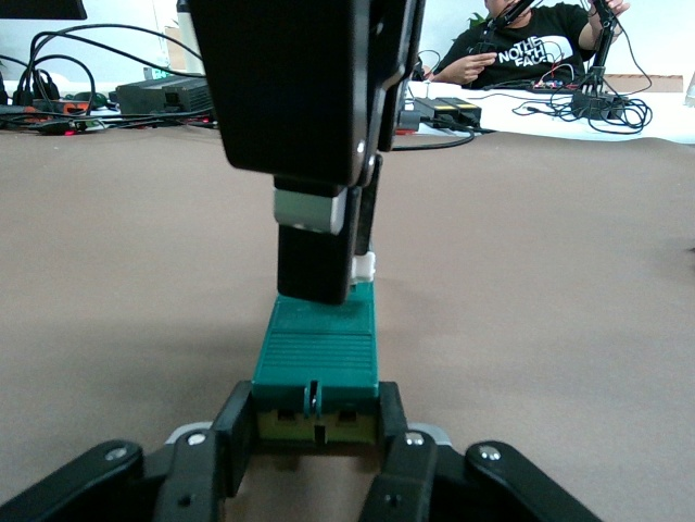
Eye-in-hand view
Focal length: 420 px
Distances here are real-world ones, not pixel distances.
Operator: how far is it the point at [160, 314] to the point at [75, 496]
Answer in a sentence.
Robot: It comes to 5.4 inches.
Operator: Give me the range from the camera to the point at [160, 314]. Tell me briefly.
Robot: Roughly 8.7 inches.
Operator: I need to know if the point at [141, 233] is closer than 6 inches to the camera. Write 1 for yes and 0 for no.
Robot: 0
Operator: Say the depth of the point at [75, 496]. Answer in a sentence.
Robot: The point at [75, 496] sits about 3.6 inches away.
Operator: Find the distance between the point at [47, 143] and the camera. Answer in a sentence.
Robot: The camera is 21.6 inches from the point at [47, 143].
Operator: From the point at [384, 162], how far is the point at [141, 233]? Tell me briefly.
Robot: About 10.9 inches apart.
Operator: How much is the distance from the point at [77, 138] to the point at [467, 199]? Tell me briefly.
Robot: Straight line: 20.9 inches.
